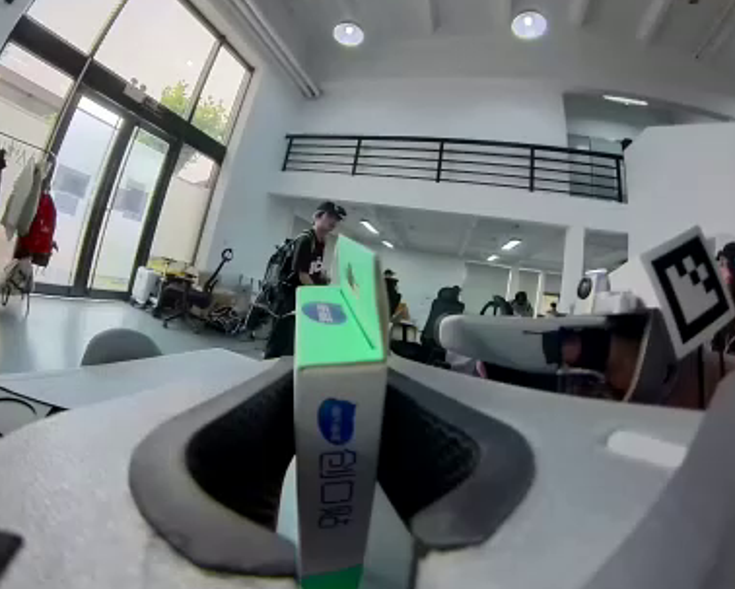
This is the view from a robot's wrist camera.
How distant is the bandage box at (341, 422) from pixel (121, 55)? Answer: The bandage box at (341, 422) lies at a distance from pixel (121, 55) of about 4.43 meters.
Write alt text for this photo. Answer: A gripper holds a small box in a bright, high-ceilinged workspace with tall windows and a balcony.
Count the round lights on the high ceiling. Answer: two
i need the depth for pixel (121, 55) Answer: The distance from the camera to pixel (121, 55) is 1.98 meters.
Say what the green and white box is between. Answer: the two dark gripper jaws
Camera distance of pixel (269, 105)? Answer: The camera sees pixel (269, 105) at a depth of 4.49 meters.
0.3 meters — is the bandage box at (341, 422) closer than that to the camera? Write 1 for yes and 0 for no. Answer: 1
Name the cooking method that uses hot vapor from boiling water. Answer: steaming
